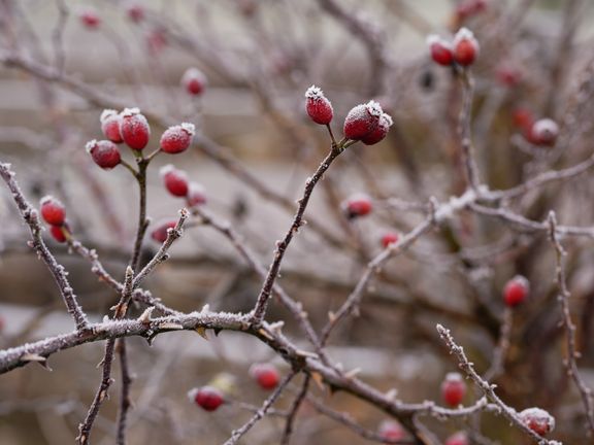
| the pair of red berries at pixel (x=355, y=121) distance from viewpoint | 47.1 cm |
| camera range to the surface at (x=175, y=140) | 51.6 cm |
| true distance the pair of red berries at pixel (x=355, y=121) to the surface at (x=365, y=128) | 0.5 cm |
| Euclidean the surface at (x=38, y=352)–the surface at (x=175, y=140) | 11.7 cm |
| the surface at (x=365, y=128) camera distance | 47.3 cm |
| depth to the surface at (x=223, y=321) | 49.6 cm |
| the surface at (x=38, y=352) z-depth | 44.9 cm |
